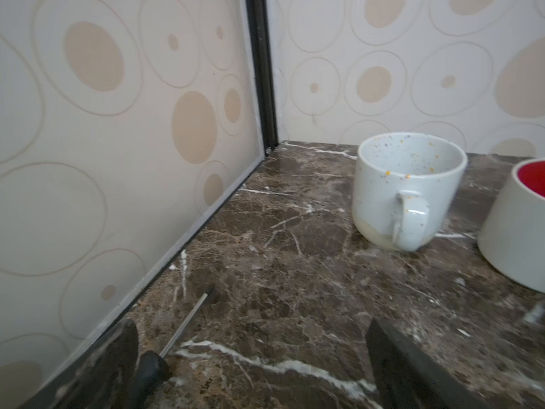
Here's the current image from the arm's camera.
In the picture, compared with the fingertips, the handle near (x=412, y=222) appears higher.
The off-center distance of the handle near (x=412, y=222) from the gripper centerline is 124 mm right.
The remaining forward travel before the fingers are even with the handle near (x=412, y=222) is 91 mm.
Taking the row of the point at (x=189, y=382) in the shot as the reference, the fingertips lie above it.
